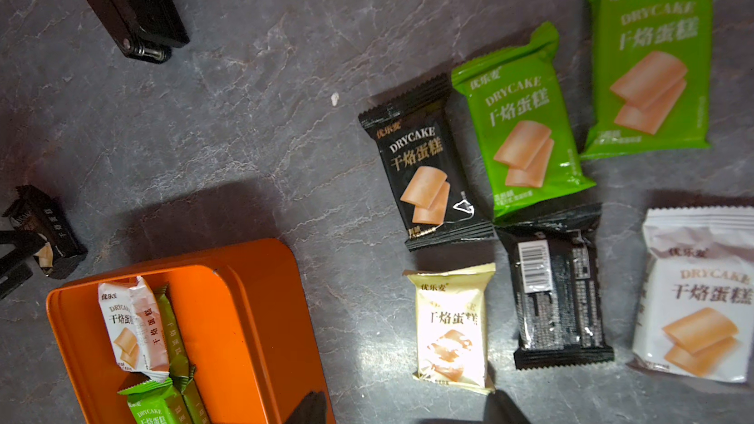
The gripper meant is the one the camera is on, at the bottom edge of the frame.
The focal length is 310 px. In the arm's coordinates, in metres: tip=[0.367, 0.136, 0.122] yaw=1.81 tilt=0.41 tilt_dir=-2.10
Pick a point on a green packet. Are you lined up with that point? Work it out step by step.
Green packet: at (650, 14)
Spot straight below the gripper: (451, 298)
Gap right in the image ≈ 0.083 m
Gap up in the image ≈ 0.133 m
Image right, in the arm's axes = (cos(yaw), sin(yaw)) = (cos(1.81), sin(1.81)) = (-0.237, 0.972)
Image up, in the arm's axes = (-sin(yaw), cos(yaw)) = (-0.972, -0.237)
Move = gap right × image right + gap up × image up = 0.083 × (-0.237, 0.972) + 0.133 × (-0.972, -0.237) = (-0.149, 0.049) m
New position = tip + move = (0.367, 0.136) + (-0.149, 0.049) = (0.218, 0.185) m
Distance to move = √((-0.149)² + 0.049²) = 0.157 m
Lined up (within 0.02 m)? 0.157 ≥ 0.02, so no
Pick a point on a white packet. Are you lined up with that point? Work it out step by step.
White packet: at (713, 247)
Spot straight below the gripper: (451, 298)
Gap right in the image ≈ 0.123 m
Gap up in the image ≈ 0.037 m
Image right, in the arm's axes = (cos(yaw), sin(yaw)) = (cos(1.81), sin(1.81)) = (-0.237, 0.972)
Image up, in the arm's axes = (-sin(yaw), cos(yaw)) = (-0.972, -0.237)
Move = gap right × image right + gap up × image up = 0.123 × (-0.237, 0.972) + 0.037 × (-0.972, -0.237) = (-0.065, 0.111) m
New position = tip + move = (0.367, 0.136) + (-0.065, 0.111) = (0.302, 0.247) m
Distance to move = √((-0.065)² + 0.111²) = 0.129 m
Lined up (within 0.02 m)? 0.129 ≥ 0.02, so no
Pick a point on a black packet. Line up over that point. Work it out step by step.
Black packet: at (408, 126)
Spot straight below the gripper: (451, 298)
Gap right in the image ≈ -0.026 m
Gap up in the image ≈ 0.094 m
Image right, in the arm's axes = (cos(yaw), sin(yaw)) = (cos(1.81), sin(1.81)) = (-0.237, 0.972)
Image up, in the arm's axes = (-sin(yaw), cos(yaw)) = (-0.972, -0.237)
Move = gap right × image right + gap up × image up = -0.026 × (-0.237, 0.972) + 0.094 × (-0.972, -0.237) = (-0.085, -0.048) m
New position = tip + move = (0.367, 0.136) + (-0.085, -0.048) = (0.282, 0.088) m
Distance to move = √((-0.085)² + (-0.048)²) = 0.098 m
Lined up before moving (within 0.02 m)? 0.098 ≥ 0.02, so no
